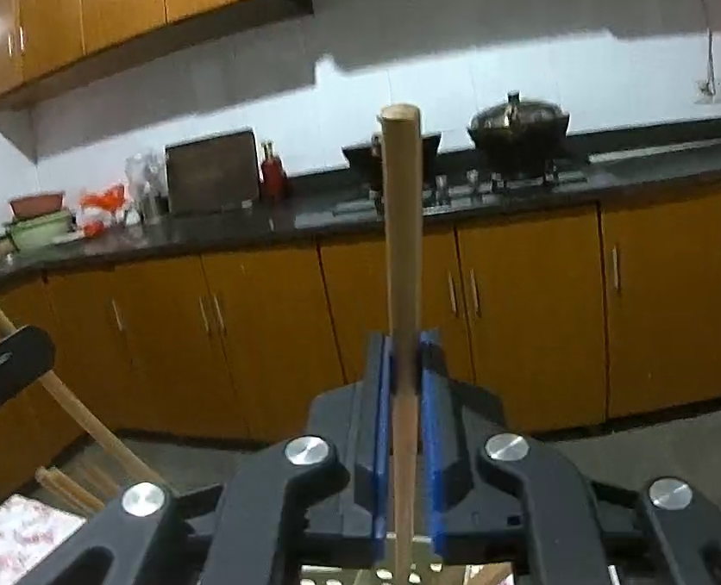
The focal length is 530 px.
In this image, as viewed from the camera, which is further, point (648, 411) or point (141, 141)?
point (141, 141)

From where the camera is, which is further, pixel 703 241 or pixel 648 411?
pixel 648 411

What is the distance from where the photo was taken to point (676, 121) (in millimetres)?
1597

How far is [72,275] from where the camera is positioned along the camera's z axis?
1742 mm

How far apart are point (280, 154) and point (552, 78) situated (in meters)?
1.07

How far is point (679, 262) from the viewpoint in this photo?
4.060 feet

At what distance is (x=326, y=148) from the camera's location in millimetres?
1954

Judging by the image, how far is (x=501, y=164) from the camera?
5.015 feet

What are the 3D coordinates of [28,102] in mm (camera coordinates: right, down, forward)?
(-1670, -866, 2129)

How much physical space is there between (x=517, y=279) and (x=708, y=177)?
591 millimetres

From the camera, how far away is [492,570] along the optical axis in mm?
181

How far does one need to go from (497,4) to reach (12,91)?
207.2 cm

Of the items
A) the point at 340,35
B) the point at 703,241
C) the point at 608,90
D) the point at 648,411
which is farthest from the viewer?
the point at 340,35

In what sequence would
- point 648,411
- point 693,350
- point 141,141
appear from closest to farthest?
point 693,350 → point 648,411 → point 141,141

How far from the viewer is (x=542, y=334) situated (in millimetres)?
1399

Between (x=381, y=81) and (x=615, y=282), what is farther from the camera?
(x=381, y=81)

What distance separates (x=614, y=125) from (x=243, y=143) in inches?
55.55

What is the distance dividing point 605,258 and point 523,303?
25.4 cm

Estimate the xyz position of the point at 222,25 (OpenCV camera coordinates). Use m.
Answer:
(-0.530, -0.968, 1.738)

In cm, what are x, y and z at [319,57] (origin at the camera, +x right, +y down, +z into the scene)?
(-16.6, -87.9, 185.4)

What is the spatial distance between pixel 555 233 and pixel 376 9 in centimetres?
109.3

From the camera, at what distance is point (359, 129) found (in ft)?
6.24

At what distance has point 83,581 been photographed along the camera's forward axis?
0.06m
